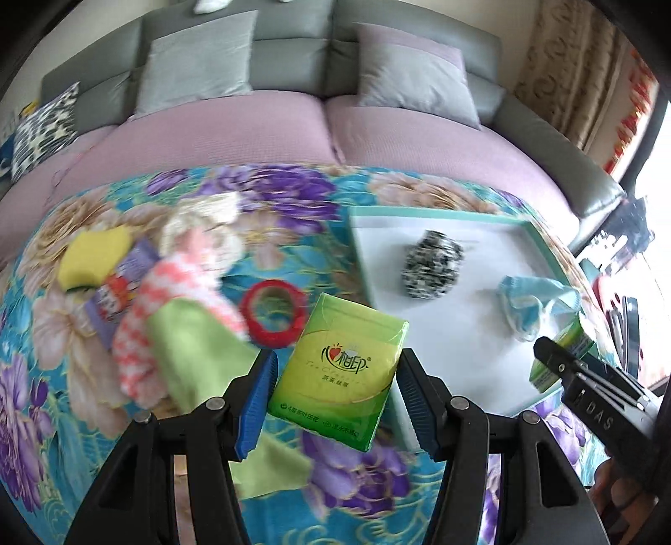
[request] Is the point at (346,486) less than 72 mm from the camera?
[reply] no
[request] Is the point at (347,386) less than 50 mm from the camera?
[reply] no
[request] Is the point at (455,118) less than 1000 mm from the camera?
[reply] yes
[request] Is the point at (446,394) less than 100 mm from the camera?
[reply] yes
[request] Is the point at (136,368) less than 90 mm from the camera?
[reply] no
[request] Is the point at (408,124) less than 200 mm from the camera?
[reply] no
